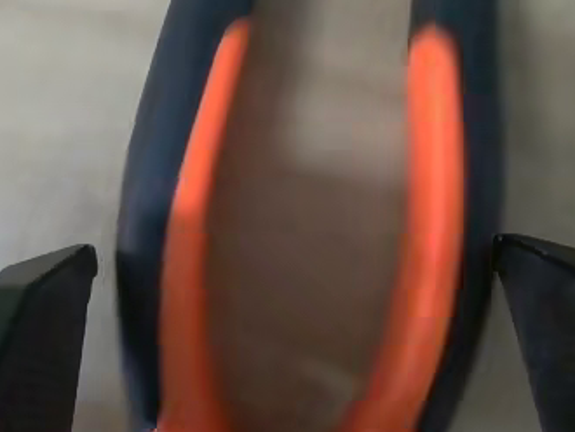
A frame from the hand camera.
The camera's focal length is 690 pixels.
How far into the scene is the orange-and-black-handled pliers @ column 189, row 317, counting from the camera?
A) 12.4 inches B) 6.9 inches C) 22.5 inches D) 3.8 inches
D)
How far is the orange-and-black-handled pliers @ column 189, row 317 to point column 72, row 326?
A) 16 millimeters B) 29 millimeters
A)
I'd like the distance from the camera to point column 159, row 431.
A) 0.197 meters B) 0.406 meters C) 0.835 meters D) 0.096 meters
D)
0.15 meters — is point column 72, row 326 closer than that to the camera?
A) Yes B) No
A)
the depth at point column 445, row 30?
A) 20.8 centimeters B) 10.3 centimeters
B)
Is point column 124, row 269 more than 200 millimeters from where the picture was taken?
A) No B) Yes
A)
